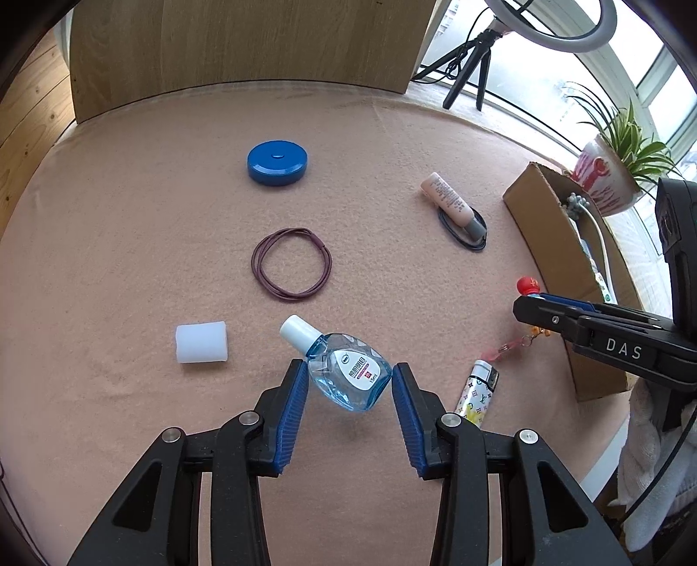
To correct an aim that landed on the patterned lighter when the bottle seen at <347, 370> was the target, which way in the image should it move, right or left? Left
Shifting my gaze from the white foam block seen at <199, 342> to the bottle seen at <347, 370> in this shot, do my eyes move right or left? Right
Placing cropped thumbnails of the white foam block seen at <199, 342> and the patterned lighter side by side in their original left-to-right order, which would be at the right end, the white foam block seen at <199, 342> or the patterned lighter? The patterned lighter
